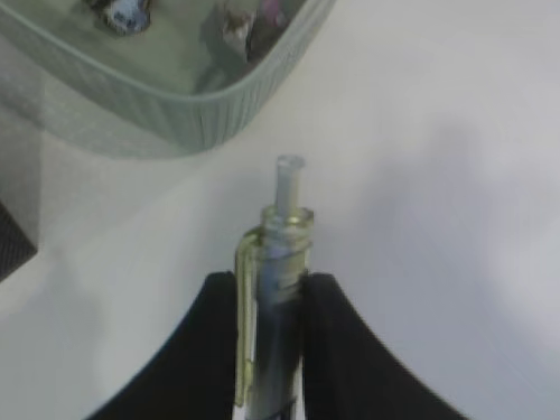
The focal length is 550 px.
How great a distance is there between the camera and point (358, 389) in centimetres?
7.8

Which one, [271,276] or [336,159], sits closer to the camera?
[271,276]

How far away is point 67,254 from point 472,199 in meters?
0.214

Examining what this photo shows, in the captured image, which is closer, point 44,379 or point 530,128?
point 44,379

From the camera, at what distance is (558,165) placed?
1.020ft

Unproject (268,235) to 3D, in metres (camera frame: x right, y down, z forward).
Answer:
(-0.002, 0.005, 0.109)

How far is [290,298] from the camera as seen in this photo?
113 mm

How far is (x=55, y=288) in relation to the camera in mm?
276

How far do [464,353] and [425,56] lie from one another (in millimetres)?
165

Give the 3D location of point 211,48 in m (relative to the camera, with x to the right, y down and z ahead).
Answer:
(-0.040, -0.093, 0.310)

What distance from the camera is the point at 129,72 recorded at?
11.97 inches

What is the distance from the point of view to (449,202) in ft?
0.989

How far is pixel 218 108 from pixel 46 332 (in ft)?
0.469

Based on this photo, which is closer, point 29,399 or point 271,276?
point 271,276

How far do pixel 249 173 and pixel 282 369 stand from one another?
0.188 meters

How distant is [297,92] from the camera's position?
31.1 centimetres

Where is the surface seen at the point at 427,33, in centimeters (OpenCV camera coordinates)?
(8.8, -10.5, 32.6)

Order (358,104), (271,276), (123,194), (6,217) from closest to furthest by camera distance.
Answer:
(271,276) → (6,217) → (123,194) → (358,104)

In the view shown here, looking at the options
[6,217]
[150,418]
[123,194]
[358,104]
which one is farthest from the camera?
[358,104]

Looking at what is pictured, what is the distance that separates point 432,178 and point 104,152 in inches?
7.05

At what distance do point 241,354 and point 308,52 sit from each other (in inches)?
9.27

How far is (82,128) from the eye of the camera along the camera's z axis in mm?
296

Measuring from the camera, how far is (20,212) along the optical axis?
0.928ft
